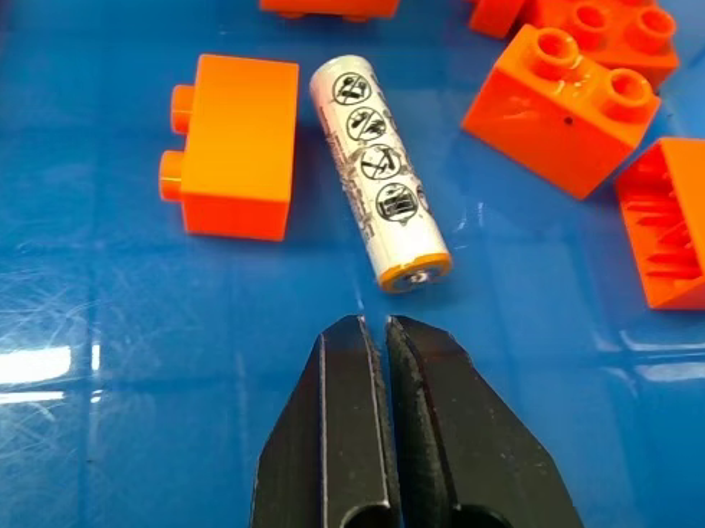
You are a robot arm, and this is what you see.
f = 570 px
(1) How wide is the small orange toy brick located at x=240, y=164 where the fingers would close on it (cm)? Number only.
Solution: 2.1
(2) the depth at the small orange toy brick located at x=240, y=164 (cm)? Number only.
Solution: 11.0
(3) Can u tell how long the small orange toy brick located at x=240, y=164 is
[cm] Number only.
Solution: 3.8
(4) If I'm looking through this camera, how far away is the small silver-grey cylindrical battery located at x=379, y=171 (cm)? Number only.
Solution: 11.8
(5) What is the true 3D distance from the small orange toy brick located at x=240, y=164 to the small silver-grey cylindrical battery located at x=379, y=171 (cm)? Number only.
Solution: 2.9
